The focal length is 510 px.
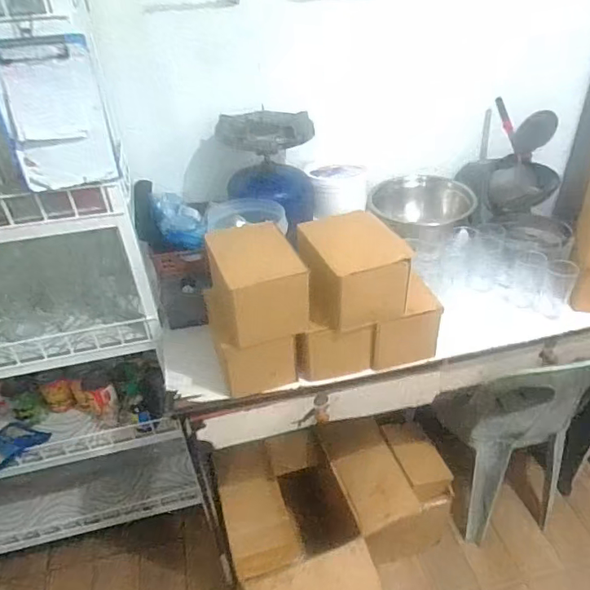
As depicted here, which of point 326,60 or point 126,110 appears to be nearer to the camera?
point 126,110

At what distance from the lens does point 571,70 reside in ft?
5.108

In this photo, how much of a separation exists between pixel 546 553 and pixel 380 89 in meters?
1.478

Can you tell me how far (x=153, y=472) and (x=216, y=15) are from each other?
1.300m

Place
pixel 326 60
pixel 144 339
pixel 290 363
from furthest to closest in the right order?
1. pixel 326 60
2. pixel 144 339
3. pixel 290 363

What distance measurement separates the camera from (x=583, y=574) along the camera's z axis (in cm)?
144.2

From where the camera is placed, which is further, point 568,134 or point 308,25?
point 568,134

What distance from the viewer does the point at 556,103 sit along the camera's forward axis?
1592 mm

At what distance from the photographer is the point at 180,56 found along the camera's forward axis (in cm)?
124.8

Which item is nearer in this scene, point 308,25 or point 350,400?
point 350,400

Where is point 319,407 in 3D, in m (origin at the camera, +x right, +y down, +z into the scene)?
(0.052, 0.235, 1.031)

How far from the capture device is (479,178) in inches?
56.58

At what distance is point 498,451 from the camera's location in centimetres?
133.9

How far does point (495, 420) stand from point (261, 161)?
0.907m

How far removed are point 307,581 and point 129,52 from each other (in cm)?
122.8

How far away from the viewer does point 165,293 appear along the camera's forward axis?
1.205 meters

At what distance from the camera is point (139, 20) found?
1.202m

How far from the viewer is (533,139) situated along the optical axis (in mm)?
1284

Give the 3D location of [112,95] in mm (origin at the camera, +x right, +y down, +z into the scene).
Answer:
(-395, -428, 1195)

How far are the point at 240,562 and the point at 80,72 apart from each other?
39.69 inches

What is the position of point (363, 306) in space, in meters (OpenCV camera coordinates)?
(0.126, 0.023, 0.934)

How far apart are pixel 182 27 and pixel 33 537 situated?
1485 millimetres

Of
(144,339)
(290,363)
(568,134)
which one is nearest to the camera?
(290,363)
